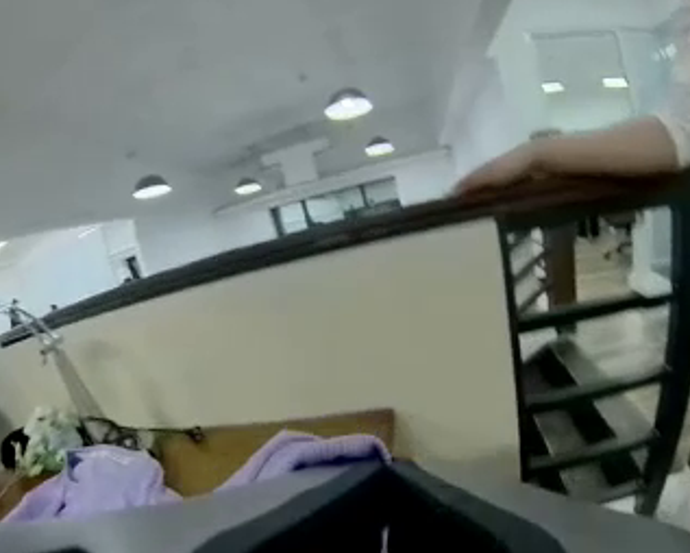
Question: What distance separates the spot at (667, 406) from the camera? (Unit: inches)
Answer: 18.0

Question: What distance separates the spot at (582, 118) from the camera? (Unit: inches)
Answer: 96.6

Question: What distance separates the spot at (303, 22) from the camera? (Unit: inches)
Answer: 122.0

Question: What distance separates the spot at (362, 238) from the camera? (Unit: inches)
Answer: 17.1

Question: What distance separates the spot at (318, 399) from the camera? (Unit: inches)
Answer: 19.4

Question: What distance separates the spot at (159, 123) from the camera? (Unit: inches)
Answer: 160.4

